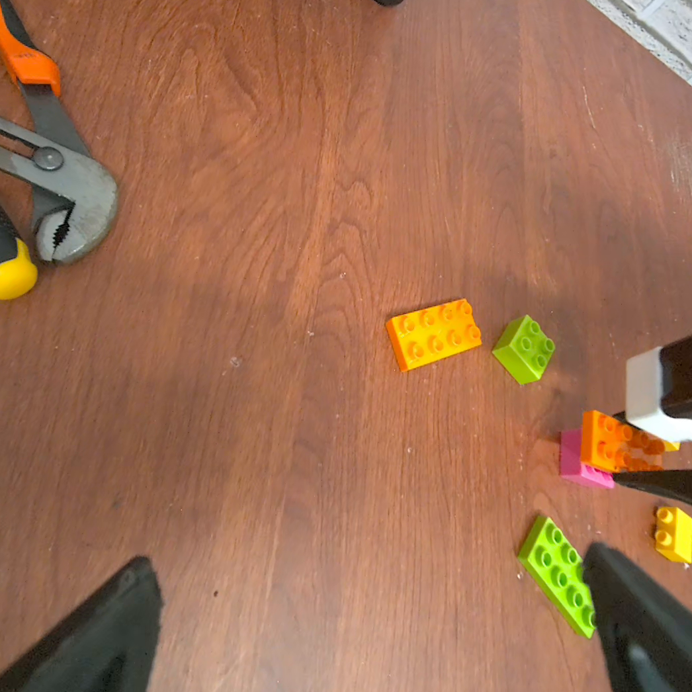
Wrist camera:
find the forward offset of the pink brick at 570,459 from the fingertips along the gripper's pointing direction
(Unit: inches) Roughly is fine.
7 inches

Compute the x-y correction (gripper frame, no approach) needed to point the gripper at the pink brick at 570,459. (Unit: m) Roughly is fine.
Right 0.14 metres / down 0.14 metres

